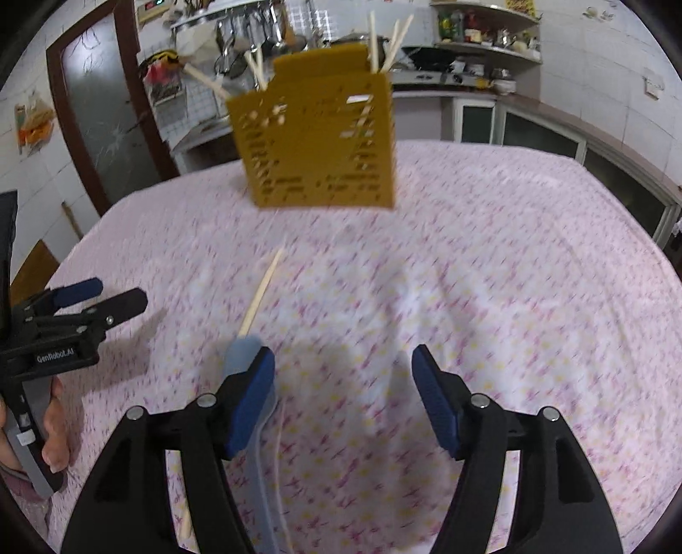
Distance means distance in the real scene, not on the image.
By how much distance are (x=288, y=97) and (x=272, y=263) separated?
14.6 centimetres

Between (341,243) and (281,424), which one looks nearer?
(281,424)

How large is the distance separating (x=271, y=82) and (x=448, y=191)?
237 mm

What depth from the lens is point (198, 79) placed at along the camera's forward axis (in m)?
0.159

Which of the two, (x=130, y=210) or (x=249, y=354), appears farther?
(x=130, y=210)

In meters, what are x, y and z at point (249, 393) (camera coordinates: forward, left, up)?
(0.083, 0.033, -0.041)

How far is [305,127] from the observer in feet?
0.667

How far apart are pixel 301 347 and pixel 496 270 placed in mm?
147

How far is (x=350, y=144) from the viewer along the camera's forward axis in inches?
8.21

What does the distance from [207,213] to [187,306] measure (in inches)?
6.05

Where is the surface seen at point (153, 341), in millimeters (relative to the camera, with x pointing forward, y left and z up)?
(167, 150, -49)

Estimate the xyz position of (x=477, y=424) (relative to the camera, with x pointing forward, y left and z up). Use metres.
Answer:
(0.063, -0.041, -0.044)

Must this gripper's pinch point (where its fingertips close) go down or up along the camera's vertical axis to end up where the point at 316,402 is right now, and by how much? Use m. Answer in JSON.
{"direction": "down", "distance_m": 0.028}

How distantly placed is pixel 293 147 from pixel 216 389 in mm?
209

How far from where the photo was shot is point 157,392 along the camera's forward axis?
13.6 centimetres

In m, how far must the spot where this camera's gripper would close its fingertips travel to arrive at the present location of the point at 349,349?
0.020

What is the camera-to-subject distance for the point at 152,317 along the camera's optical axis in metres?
0.184

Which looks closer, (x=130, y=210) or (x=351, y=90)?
(x=351, y=90)

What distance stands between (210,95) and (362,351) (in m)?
1.514

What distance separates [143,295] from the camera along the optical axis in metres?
0.145

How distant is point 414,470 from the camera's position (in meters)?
0.096

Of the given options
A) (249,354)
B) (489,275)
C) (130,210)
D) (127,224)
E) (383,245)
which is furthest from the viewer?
(130,210)

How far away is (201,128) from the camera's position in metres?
0.910

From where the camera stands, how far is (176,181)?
1.419 ft

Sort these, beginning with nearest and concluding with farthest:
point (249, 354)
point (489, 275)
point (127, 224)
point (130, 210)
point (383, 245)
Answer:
point (249, 354), point (489, 275), point (383, 245), point (127, 224), point (130, 210)

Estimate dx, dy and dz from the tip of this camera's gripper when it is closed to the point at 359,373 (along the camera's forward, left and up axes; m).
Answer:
(0.008, -0.009, -0.015)

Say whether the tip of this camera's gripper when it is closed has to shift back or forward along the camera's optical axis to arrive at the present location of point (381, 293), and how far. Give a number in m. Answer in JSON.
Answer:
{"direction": "forward", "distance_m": 0.044}
